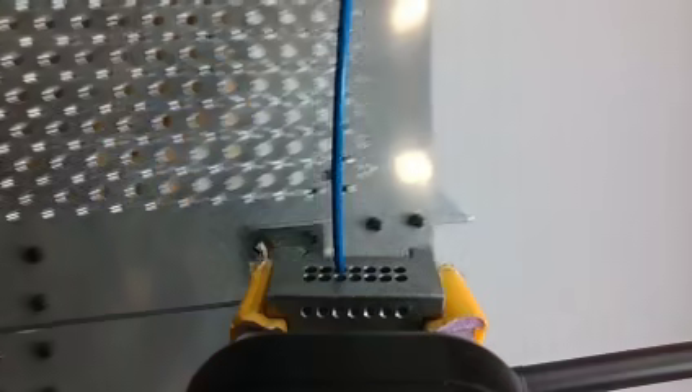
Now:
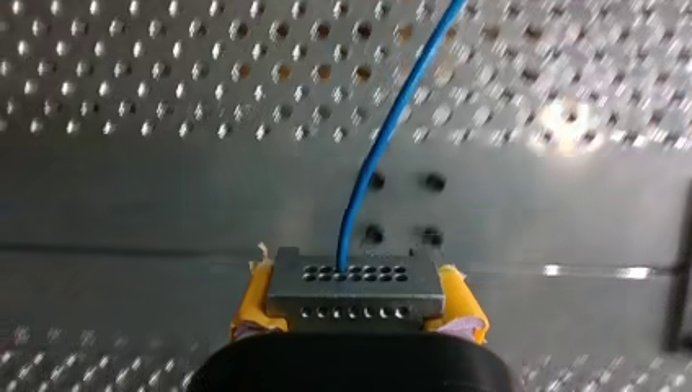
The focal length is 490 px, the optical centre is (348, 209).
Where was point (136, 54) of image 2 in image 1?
out of view
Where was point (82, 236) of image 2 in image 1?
out of view
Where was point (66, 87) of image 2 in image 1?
out of view
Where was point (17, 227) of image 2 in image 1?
out of view
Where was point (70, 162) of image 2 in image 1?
out of view
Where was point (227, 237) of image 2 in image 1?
out of view
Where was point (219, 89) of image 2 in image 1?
out of view
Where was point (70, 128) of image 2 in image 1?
out of view
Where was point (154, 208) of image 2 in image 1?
out of view
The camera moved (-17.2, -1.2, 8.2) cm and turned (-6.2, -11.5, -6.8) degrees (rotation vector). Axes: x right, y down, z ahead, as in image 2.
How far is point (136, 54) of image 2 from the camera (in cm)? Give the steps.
Same point in image 1: out of view, so can't triangulate
Depth by eye ≈ 24.6 cm
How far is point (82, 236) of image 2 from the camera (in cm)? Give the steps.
Same point in image 1: out of view, so can't triangulate
Depth by eye ≈ 27.1 cm
